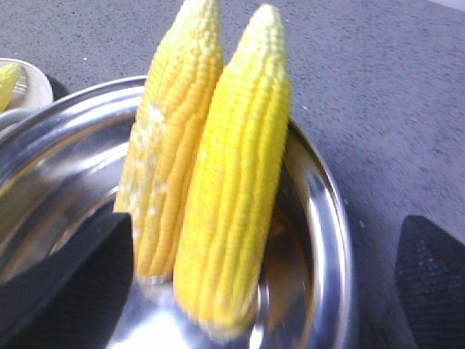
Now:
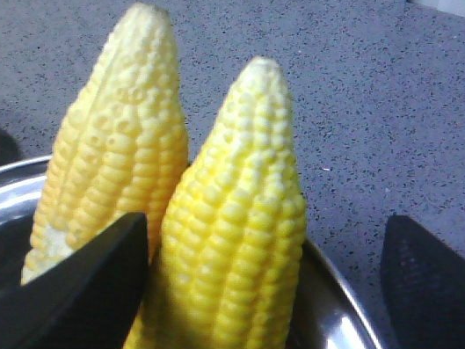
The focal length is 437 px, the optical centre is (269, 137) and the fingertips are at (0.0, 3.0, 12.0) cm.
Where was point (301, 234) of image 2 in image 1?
[287, 99]
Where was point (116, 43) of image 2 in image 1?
[189, 6]
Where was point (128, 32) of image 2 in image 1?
[196, 0]
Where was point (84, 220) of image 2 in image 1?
[171, 100]
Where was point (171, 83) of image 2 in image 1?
[216, 29]
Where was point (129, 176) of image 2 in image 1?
[195, 78]
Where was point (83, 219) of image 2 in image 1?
[170, 99]
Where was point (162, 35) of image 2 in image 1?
[212, 2]
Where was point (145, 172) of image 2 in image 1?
[202, 77]
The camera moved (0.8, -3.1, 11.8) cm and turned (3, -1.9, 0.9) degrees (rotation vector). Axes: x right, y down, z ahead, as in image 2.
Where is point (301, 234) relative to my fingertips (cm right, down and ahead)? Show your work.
Same point in image 1: (287, 99)
Lens distortion: small
Without the rotation = (287, 99) rotated by (-3, 1.9, -0.9) degrees = (301, 122)
Shift in y = 122 - 234 = -112 px
Pixels from centre = 122 - 137 = -15 px
Depth = (focal length * move down - pixels from centre * move ahead) / shift = (437 * (-3.1) - (-15) * 11.8) / (-112) = (-1354.7 - (-177)) / (-112) = -1177.7 / (-112) = 10.5 cm
Right of the camera = (x - centre x) * depth / focal length = (301 - 269) * 10.5 / 437 = 0.8 cm
Down from the camera = (y - centre y) * depth / focal length = (234 - 137) * 10.5 / 437 = 2.3 cm
Offset = (right, down, depth) - fingertips = (0.8, 2.3, 10.5) - (0.0, 3.0, 12.0) = (0.8, -0.7, -1.5) cm
Would closing now pinch that exact spot? maybe
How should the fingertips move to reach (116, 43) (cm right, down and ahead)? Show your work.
Same point in image 1: (189, 6)
Lens distortion: small
Without the rotation = (189, 6) rotated by (-3, 1.9, -0.9) degrees = (203, 32)
Shift in x = 203 - 116 = 87 px
Pixels from centre = 203 - 269 = -66 px
Depth = (focal length * move right - pixels from centre * move ahead) / shift = (437 * 0.8 - (-66) * 11.8) / 87 = (349.6 - (-778.8)) / 87 = 1128.4 / 87 = 13.0 cm
Right of the camera = (x - centre x) * depth / focal length = (116 - 269) * 13.0 / 437 = -4.6 cm
Down from the camera = (y - centre y) * depth / focal length = (43 - 137) * 13.0 / 437 = -2.8 cm
Offset = (right, down, depth) - fingertips = (-4.6, -2.8, 13.0) - (0.0, 3.0, 12.0) = (-4.6, -5.8, 1.0) cm
Would closing now pinch that exact spot? no
